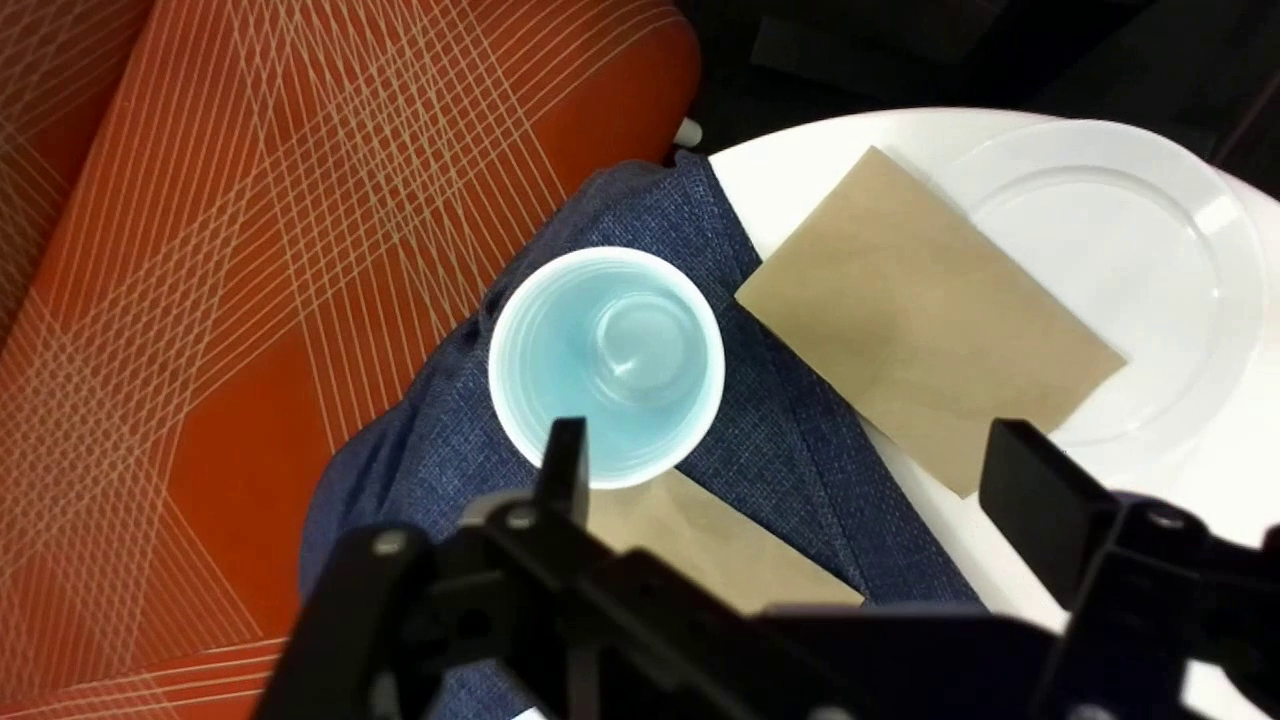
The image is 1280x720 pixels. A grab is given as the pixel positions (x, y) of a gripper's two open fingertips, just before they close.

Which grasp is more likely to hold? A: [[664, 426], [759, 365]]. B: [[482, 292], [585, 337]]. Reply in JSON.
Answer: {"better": "B", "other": "finger_hits_object"}

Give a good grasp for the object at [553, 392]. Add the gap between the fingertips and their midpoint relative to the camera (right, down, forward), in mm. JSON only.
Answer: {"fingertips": [[534, 260], [736, 300]], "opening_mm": 90, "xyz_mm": [-5, -35, 316]}

